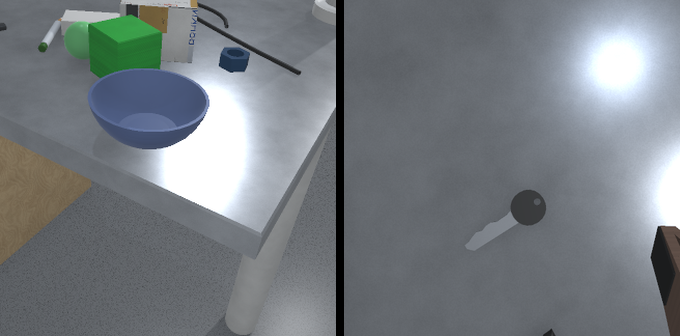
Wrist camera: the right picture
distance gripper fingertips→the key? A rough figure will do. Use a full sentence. The straight-line distance between the gripper tips and the key is 110mm.
